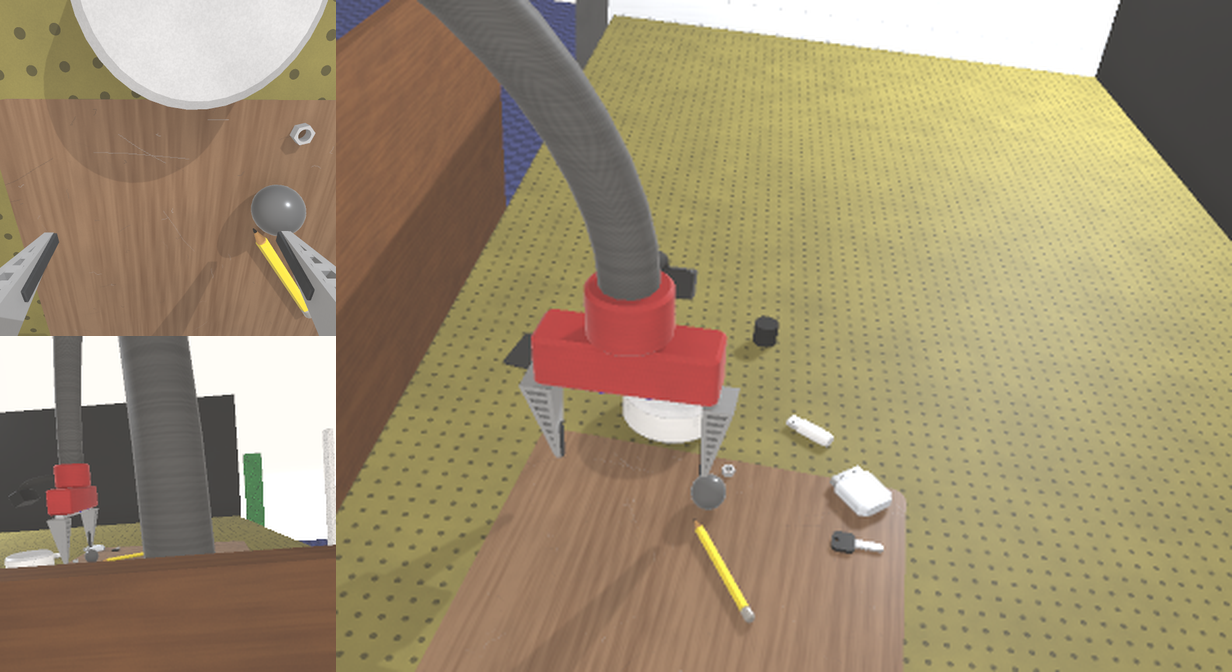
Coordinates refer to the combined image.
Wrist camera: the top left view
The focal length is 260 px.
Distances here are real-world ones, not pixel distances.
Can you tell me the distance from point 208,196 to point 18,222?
115mm

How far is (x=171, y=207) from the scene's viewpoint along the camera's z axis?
0.16m

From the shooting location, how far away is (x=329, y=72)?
0.13 m

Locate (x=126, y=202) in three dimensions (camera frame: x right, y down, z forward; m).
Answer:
(-0.025, 0.020, 0.154)

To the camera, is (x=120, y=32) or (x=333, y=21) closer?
(x=120, y=32)

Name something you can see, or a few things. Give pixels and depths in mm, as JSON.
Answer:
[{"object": "pencil", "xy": [281, 271], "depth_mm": 175}, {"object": "ball", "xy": [278, 209], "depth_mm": 131}, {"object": "nut", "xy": [306, 137], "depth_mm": 138}]

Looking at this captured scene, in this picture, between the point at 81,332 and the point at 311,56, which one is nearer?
the point at 311,56

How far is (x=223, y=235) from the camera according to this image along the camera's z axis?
168 mm

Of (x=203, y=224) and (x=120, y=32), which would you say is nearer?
(x=120, y=32)

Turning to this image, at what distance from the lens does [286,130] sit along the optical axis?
5.44 inches

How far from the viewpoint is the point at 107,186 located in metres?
0.15

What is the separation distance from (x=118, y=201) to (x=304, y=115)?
0.11 meters

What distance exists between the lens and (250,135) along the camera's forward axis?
0.455 ft

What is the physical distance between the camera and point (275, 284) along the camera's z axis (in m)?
0.19

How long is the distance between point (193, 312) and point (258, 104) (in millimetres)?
162

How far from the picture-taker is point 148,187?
15.0 cm

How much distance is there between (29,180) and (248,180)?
0.405 ft

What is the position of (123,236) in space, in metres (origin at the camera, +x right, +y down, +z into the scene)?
(-0.028, 0.043, 0.165)
